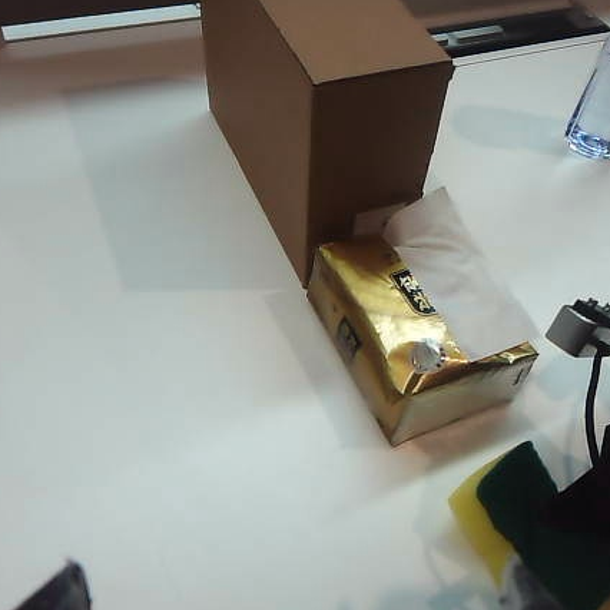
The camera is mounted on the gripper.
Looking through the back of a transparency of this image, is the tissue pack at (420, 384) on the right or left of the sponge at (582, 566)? right
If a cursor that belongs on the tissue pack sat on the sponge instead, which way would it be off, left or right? right
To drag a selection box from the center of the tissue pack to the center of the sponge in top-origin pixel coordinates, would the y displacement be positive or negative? positive
